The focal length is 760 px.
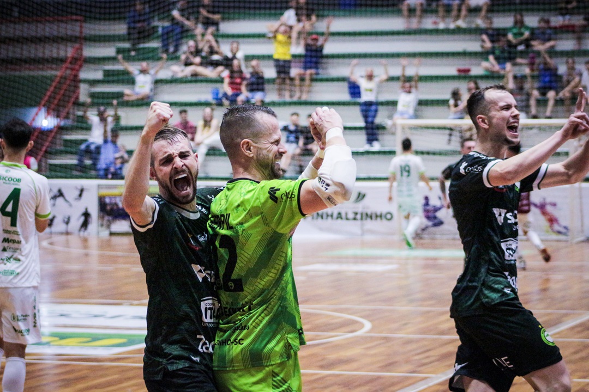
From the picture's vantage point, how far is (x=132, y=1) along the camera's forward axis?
2419 centimetres

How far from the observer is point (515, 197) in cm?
407

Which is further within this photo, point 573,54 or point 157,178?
point 573,54

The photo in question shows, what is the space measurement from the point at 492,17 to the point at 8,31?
49.3ft

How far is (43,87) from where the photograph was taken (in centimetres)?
2373

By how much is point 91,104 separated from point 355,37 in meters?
8.18

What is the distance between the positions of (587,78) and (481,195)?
652 inches

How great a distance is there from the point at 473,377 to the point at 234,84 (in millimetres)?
17858

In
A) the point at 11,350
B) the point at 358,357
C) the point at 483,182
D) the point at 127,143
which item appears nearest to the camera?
the point at 483,182

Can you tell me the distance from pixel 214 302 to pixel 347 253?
11.7 m

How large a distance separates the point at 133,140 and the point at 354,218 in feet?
24.4

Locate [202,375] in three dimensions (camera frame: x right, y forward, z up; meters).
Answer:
(-0.36, 2.95, -0.70)

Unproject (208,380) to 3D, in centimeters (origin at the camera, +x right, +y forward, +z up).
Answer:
(-33, 296, -72)

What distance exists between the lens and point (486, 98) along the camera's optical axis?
163 inches

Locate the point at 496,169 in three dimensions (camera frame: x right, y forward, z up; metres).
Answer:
(0.99, 3.74, 0.13)

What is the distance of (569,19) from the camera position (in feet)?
68.3

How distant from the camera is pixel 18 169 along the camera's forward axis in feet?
17.6

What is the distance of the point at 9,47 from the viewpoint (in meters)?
24.2

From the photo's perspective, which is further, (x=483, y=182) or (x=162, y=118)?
(x=483, y=182)

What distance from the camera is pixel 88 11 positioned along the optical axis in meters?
24.5

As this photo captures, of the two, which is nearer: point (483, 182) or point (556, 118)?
point (483, 182)

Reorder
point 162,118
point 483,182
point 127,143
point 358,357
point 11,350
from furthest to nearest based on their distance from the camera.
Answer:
1. point 127,143
2. point 358,357
3. point 11,350
4. point 483,182
5. point 162,118

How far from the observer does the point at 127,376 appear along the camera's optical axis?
6051mm
